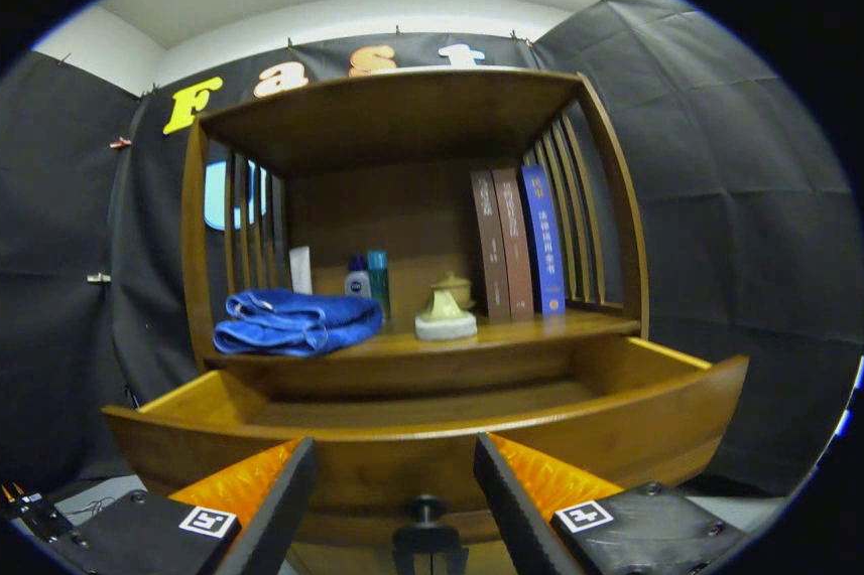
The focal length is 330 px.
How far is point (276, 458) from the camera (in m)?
0.12
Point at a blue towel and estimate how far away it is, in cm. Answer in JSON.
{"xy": [300, 325], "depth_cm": 36.0}
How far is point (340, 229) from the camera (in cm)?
67.7
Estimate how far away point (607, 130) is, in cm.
29.2
